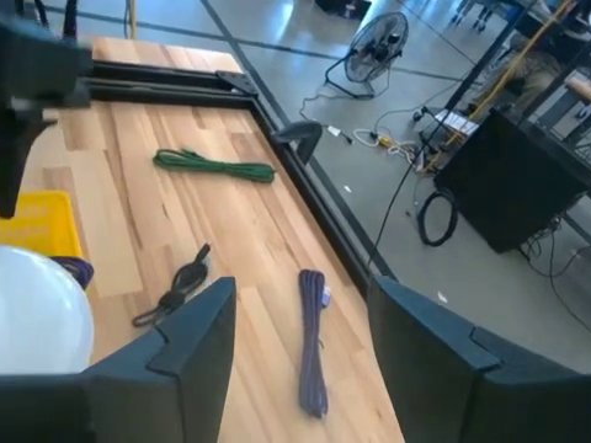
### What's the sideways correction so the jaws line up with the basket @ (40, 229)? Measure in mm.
left 224 mm

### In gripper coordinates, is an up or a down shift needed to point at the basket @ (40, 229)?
down

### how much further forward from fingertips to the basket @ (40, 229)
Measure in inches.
~9.7 in

